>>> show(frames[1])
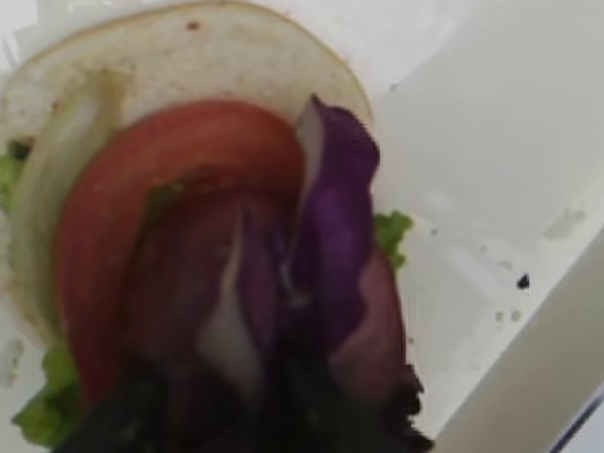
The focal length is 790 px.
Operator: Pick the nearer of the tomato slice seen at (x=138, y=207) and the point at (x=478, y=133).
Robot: The tomato slice seen at (x=138, y=207).
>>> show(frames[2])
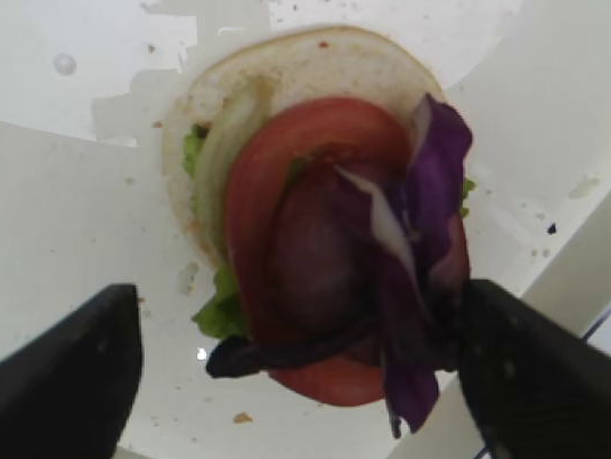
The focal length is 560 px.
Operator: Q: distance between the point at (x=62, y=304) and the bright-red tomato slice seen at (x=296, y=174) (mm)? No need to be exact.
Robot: 96 millimeters.
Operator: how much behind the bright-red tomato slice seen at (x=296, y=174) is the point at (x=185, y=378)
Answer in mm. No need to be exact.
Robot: 59 millimeters.
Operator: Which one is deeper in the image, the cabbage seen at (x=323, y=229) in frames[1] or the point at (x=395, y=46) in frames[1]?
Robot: The point at (x=395, y=46) in frames[1].
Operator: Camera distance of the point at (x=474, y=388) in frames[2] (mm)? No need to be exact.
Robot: 114 millimeters.
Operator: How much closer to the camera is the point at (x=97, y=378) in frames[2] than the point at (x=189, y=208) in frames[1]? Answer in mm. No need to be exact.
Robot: 44 millimeters.
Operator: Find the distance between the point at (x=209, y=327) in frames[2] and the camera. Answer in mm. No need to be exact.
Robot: 159 millimeters.
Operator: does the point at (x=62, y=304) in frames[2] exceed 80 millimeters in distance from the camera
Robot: Yes.
